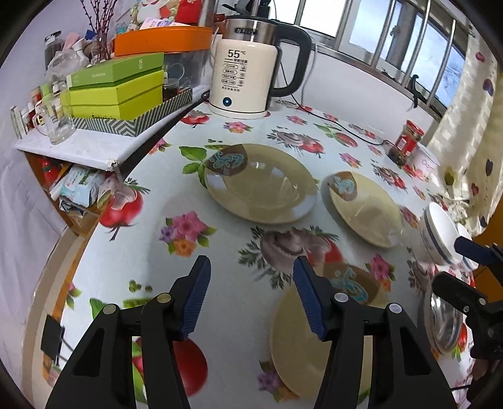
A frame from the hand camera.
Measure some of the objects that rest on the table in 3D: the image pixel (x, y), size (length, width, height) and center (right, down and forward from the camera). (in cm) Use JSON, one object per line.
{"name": "beige plate", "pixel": [256, 183], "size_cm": [14.3, 13.5, 1.8], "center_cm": [1.5, -3.1, 25.6]}

